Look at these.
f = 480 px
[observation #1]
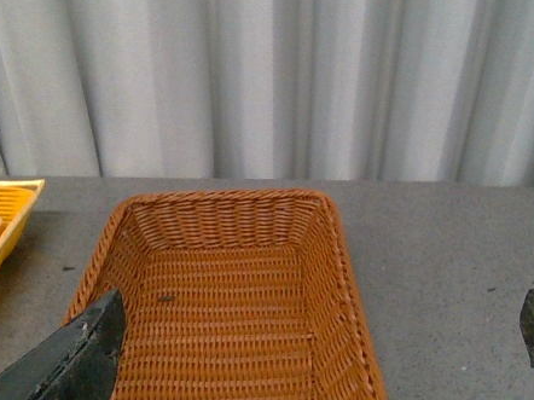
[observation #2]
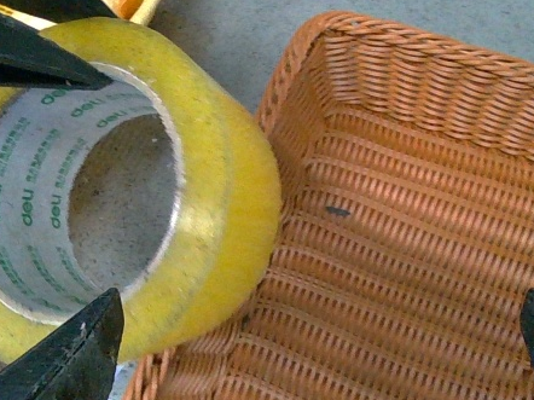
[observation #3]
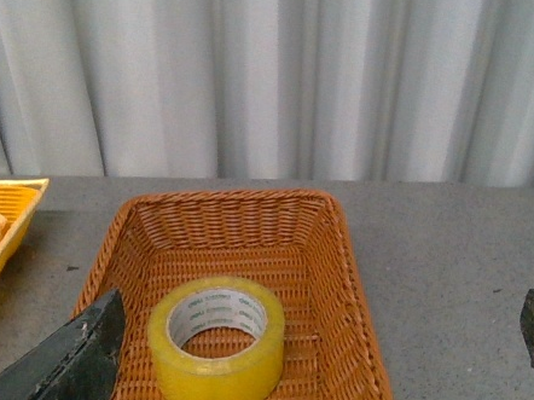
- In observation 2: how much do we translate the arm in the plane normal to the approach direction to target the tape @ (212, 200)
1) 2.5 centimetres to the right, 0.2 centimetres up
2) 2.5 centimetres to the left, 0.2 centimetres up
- 2)
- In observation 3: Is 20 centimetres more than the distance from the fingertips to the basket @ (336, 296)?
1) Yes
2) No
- 2)
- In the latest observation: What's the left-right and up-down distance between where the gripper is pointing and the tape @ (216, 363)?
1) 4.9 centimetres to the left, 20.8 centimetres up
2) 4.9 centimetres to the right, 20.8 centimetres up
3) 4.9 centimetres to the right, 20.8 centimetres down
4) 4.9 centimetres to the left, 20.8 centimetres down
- 4)
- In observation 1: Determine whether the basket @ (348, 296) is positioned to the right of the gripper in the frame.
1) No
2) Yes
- 2)
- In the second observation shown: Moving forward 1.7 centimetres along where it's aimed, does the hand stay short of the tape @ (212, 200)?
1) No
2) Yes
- 2)
